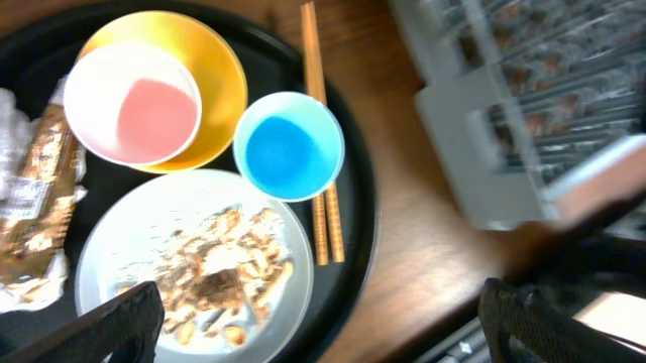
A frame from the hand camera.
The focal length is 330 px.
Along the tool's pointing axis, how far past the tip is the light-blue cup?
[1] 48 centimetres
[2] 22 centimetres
2
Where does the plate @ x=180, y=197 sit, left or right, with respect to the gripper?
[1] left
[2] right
1
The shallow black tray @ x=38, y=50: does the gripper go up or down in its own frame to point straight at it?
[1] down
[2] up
2
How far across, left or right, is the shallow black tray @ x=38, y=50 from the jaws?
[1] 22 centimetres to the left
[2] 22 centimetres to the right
1
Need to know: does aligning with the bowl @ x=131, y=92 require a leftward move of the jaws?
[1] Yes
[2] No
1
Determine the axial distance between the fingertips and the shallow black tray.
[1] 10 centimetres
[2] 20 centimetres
2
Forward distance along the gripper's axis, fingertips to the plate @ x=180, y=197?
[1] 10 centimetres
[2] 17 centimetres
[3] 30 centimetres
2
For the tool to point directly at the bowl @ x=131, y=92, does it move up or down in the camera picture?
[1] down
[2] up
2
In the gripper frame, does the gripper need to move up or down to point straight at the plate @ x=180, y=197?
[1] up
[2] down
2
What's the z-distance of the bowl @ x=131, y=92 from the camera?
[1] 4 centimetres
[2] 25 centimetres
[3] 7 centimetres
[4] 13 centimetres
2
